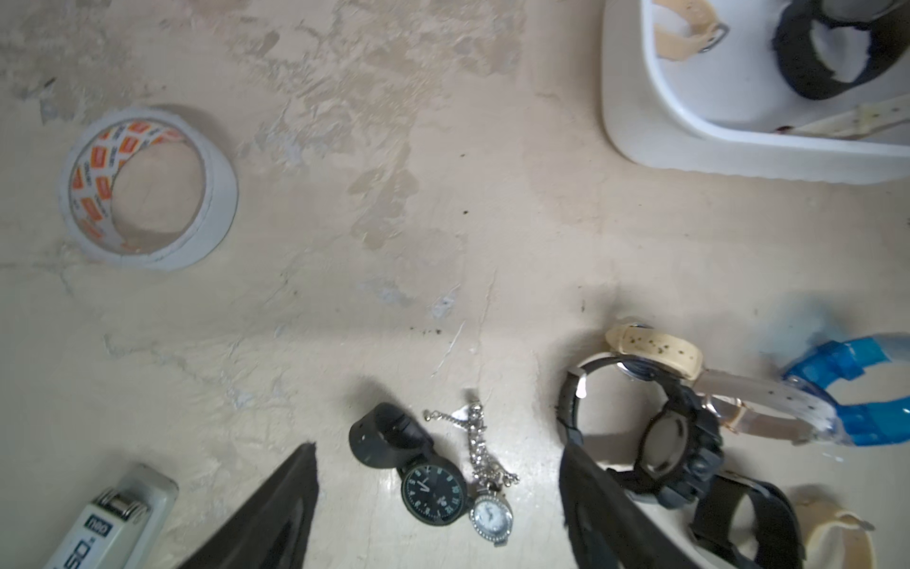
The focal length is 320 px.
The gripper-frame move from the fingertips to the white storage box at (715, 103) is 20.3 centimetres right, 8.8 centimetres up and 19.9 centimetres forward.
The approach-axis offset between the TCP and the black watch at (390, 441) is 6.0 centimetres.
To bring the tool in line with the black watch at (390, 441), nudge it left.
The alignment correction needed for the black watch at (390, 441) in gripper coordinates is 2.8 centimetres left and 7.2 centimetres down.
